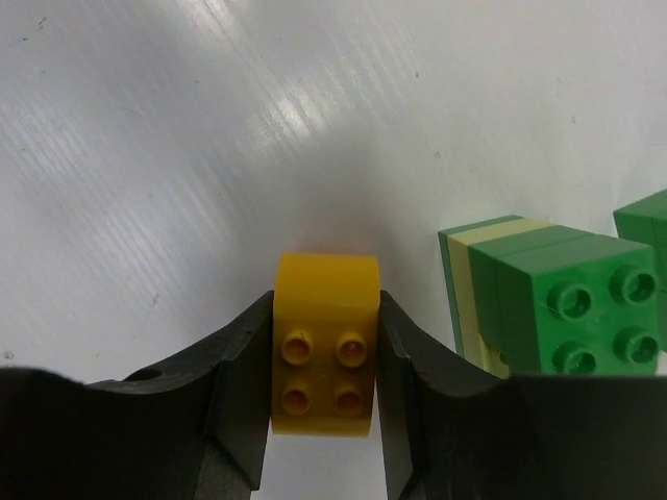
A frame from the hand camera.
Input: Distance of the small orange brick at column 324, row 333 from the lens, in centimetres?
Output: 12.2 cm
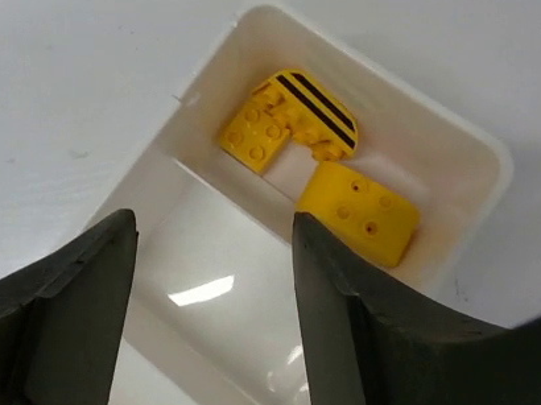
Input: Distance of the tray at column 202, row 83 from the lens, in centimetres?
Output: 24.9 cm
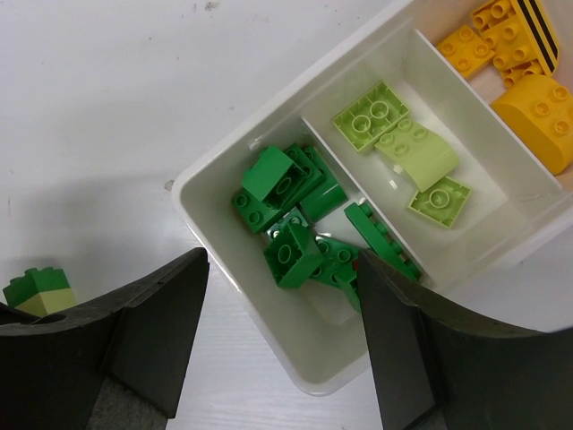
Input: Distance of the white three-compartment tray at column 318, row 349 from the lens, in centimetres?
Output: 20.9 cm
